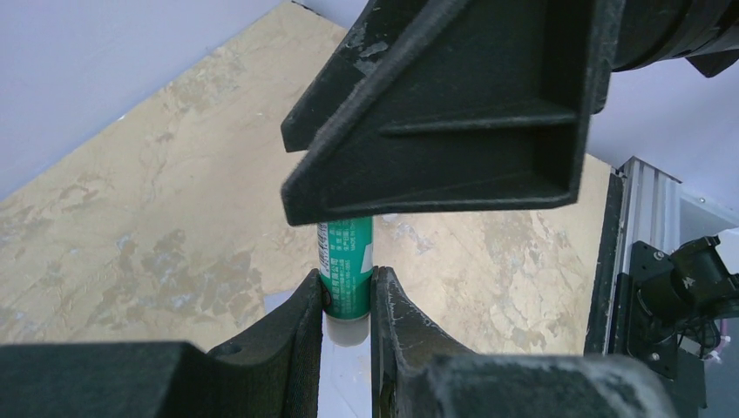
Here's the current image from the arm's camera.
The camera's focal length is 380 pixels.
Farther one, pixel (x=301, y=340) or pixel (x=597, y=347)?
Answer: pixel (x=597, y=347)
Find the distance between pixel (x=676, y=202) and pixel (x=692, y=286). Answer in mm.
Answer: around 274 millimetres
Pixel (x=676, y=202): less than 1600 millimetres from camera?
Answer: yes
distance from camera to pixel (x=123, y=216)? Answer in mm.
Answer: around 445 millimetres
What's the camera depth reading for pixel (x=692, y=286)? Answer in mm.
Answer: around 461 millimetres
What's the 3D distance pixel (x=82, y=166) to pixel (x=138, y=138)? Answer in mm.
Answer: around 75 millimetres
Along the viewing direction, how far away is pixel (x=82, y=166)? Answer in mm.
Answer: around 468 millimetres
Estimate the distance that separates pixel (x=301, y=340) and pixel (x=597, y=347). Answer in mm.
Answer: around 538 millimetres
